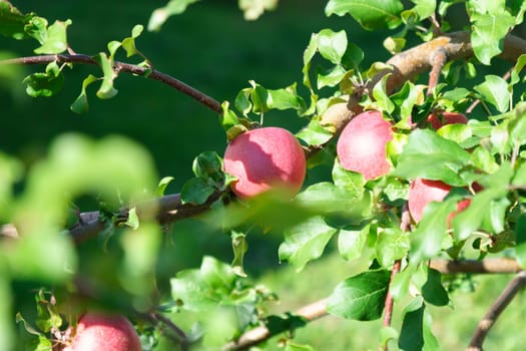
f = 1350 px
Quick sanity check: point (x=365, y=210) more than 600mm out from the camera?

Yes.

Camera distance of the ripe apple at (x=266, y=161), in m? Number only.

1.21

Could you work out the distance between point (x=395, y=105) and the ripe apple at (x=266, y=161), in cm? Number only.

13

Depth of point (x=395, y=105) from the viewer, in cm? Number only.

119

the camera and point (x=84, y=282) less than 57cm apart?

No.

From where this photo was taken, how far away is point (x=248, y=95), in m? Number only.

1.30

